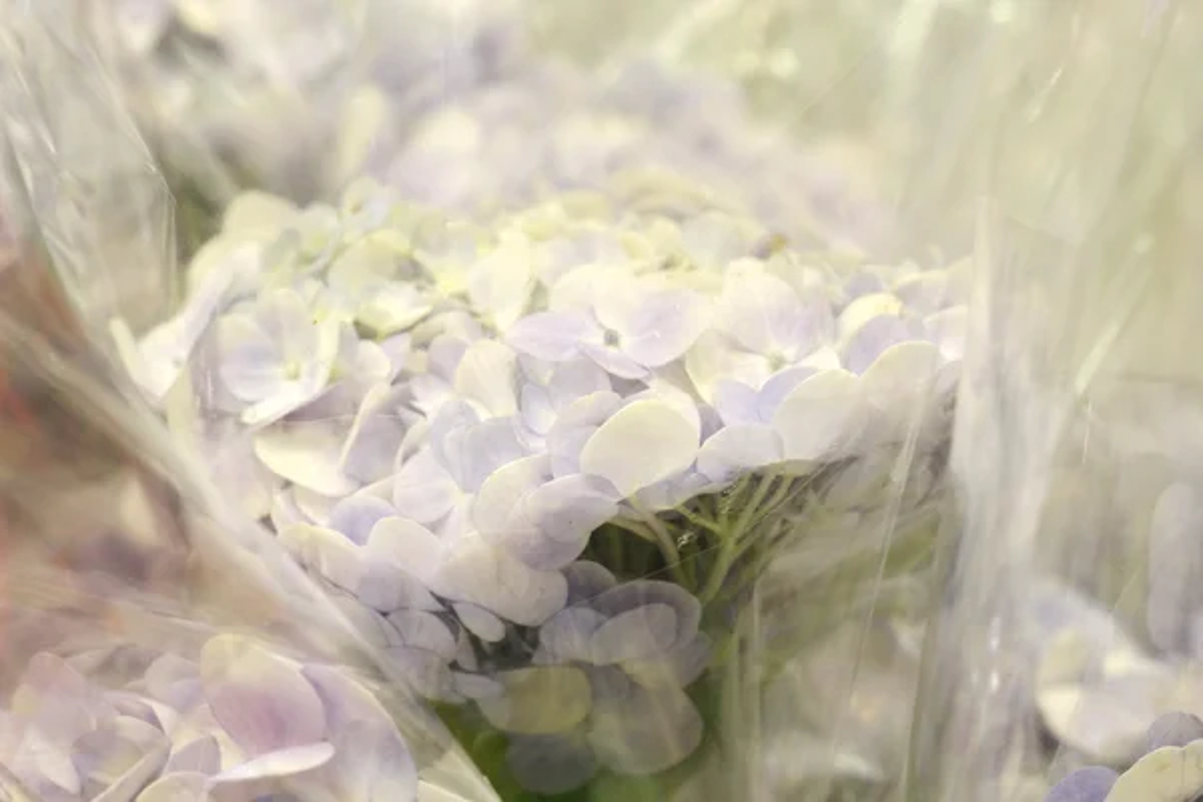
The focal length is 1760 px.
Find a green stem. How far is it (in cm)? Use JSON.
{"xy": [660, 540], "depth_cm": 35.4}
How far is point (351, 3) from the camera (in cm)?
48.3
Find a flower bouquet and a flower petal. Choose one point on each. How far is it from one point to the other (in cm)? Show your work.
Flower bouquet: pixel (568, 452), depth ≈ 34.3 cm
Flower petal: pixel (500, 582), depth ≈ 34.8 cm
Offset in the image plane ≈ 2.9 cm
Depth offset = 34.8 − 34.3 = 0.5 cm
Total distance = √(offset in the image plane² + depth offset²) = √(2.9² + 0.5²) = 2.9 cm
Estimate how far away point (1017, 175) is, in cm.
38.0
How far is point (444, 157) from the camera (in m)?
0.48
